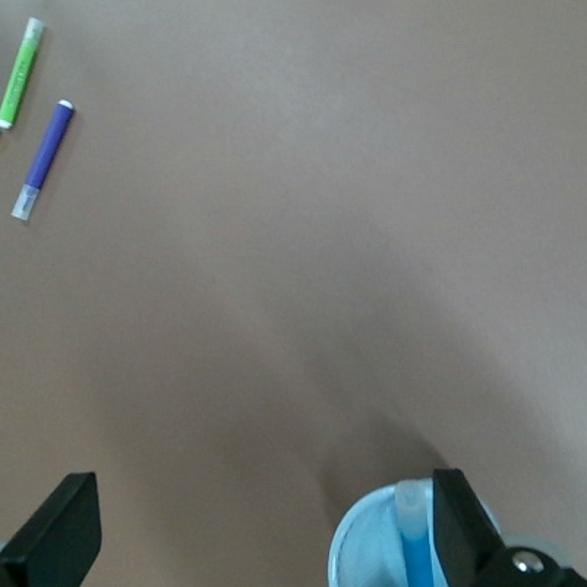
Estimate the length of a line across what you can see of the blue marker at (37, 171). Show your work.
True span ≈ 13.1 cm
Edge pixels: (18, 217), (68, 101)
Span in the image = √((68 - 18)² + (217 - 101)²) = 126 px
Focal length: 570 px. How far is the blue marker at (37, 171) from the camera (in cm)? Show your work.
Distance from the camera = focal length × true span / span in the image = 570 × 13.1 / 126 = 59.3 cm
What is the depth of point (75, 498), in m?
0.134
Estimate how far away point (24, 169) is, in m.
0.603
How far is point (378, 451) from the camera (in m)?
0.396
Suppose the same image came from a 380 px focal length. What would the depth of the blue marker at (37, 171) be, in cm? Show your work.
Distance from the camera = focal length × true span / span in the image = 380 × 13.1 / 126 = 39.5 cm
